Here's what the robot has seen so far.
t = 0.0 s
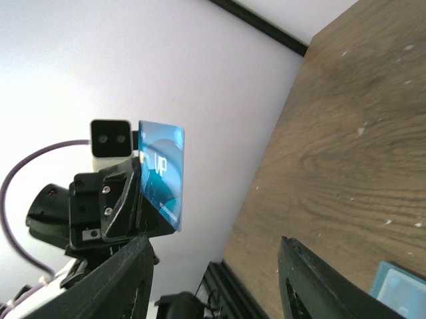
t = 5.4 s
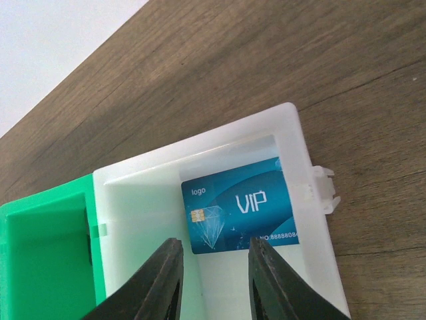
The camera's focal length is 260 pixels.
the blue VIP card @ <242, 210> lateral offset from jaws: 1.8 cm right
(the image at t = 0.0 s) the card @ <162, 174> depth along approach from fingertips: 5.9 cm
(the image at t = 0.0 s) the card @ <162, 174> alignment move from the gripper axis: 3.0 cm left / 0.1 cm up
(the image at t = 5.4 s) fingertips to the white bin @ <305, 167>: 4.6 cm
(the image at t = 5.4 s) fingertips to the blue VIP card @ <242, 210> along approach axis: 7.0 cm
